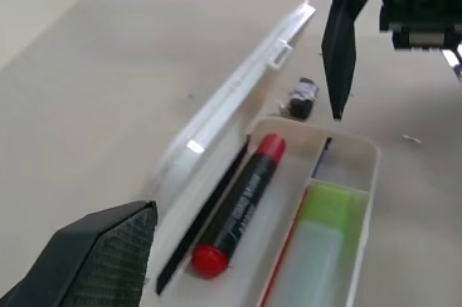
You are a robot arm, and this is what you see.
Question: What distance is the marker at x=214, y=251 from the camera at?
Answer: Approximately 0.233 m.

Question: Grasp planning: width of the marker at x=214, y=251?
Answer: Around 0.016 m, I'd say.

